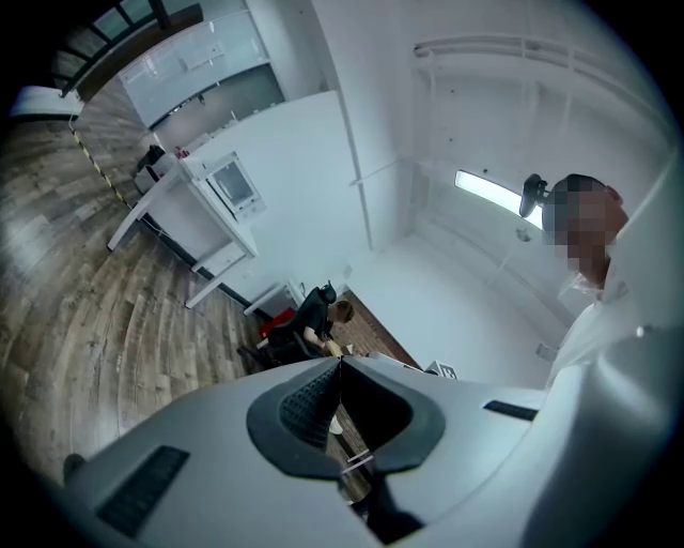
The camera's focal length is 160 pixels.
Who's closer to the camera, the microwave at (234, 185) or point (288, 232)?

microwave at (234, 185)

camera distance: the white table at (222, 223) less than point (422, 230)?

Yes.

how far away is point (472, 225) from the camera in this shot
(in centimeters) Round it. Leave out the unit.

201

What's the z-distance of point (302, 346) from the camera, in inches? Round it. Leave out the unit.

51

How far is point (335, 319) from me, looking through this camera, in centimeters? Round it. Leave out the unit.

172

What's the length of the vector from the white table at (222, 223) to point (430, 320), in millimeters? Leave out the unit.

2652

